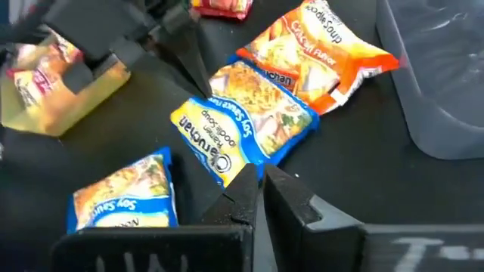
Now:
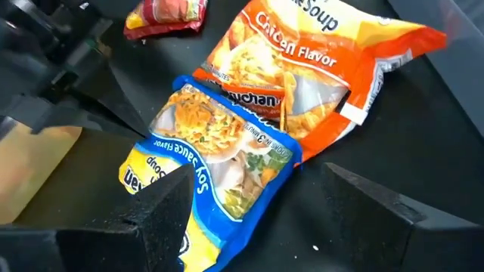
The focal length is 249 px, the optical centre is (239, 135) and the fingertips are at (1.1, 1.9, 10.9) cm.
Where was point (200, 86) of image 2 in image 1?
[247, 63]
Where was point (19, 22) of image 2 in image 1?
out of view
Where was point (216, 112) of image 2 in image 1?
[261, 84]
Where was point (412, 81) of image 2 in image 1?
[379, 87]
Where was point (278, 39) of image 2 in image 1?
[303, 41]
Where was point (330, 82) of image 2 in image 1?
[329, 75]
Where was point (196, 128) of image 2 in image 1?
[244, 93]
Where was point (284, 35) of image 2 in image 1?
[307, 39]
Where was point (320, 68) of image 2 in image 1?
[325, 65]
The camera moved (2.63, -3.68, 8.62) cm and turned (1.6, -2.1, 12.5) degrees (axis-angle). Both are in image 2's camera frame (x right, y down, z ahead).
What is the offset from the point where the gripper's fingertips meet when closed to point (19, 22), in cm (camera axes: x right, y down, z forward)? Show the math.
In image 1: out of view, so can't triangulate
Depth ≈ 12.9 cm
Right of the camera ≈ -11.6 cm
Down from the camera ≈ -5.9 cm
Offset = (right, down, depth) − fingertips = (-11.6, -5.9, 12.9) − (1.1, 1.9, 10.9) = (-12.7, -7.8, 2.0) cm
Would the fingertips close on that exact spot? no
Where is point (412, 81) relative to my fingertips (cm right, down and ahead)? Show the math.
In image 1: (379, 87)
Lens distortion: small
Without the rotation = (379, 87) rotated by (-1.6, 2.1, -12.5) degrees = (377, 63)
Parallax in x = 377 − 412 = -35 px
Pixels from centre = 377 − 239 = 138 px
Depth = (focal length × move right − pixels from centre × move ahead) / parallax = (249 × 2.63 − 138 × 8.62) / (-35) = (654.87 − 1189.56) / (-35) = -534.69 / (-35) = 15.3 cm
Right of the camera ≈ 10.8 cm
Down from the camera ≈ -3.3 cm
Offset = (right, down, depth) − fingertips = (10.8, -3.3, 15.3) − (1.1, 1.9, 10.9) = (9.7, -5.2, 4.4) cm
Would the fingertips close on that exact spot? no
